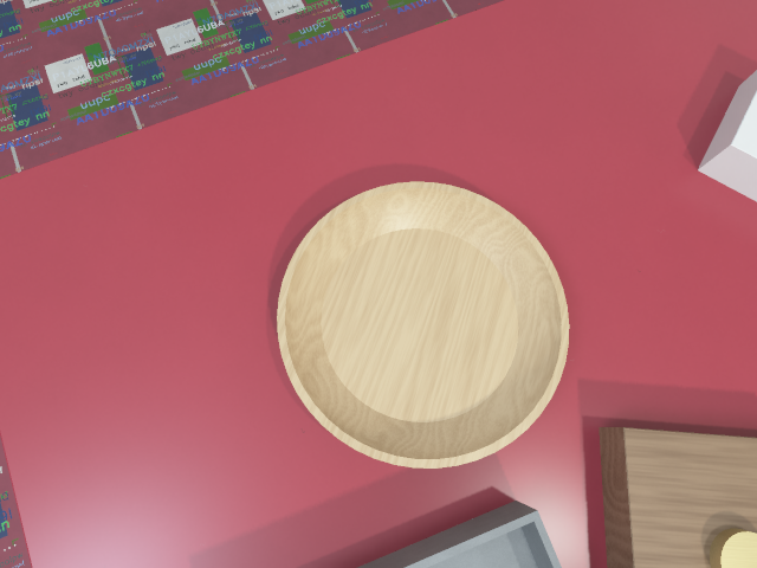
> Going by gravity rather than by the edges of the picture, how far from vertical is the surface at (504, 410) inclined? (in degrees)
47
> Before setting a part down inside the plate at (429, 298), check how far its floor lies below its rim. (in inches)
0.8
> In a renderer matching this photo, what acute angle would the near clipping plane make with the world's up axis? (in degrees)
73
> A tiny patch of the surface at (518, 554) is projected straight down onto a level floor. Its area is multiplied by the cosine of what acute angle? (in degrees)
0
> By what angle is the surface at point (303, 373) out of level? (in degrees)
50
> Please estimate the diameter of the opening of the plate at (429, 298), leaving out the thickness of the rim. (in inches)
6.6
